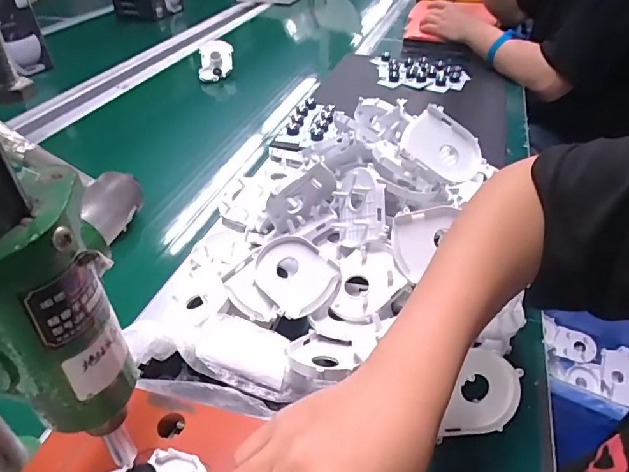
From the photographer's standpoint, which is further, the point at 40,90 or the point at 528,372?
the point at 40,90

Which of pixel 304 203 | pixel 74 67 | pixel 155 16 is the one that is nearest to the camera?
pixel 304 203

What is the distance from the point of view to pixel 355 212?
0.48 m

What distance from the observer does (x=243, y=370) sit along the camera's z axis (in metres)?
0.38

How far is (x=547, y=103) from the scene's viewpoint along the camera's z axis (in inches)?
37.00

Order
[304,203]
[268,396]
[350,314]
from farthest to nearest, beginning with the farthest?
[304,203]
[350,314]
[268,396]

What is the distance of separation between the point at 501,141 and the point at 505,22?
356 millimetres

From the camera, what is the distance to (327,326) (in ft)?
1.42

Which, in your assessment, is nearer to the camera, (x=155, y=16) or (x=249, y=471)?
(x=249, y=471)

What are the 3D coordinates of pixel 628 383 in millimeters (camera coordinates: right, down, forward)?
(574, 269, 843)

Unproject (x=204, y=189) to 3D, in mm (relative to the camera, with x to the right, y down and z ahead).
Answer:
(-157, -67, 654)

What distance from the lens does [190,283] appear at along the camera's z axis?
1.556 feet

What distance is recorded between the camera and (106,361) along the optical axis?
0.631 ft

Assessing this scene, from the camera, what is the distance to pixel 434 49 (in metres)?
1.05

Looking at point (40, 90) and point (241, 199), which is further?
point (40, 90)

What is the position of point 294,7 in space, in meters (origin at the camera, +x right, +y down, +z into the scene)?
(-0.069, -0.791, 1.601)

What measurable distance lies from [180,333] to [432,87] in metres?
0.71

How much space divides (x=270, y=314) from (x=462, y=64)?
2.447 feet

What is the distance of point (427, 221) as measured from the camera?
44.5 cm

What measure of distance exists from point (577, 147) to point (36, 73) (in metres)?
1.07

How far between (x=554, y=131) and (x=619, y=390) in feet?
1.83

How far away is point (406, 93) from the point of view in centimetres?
92.2

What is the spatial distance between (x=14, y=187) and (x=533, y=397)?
0.40 m
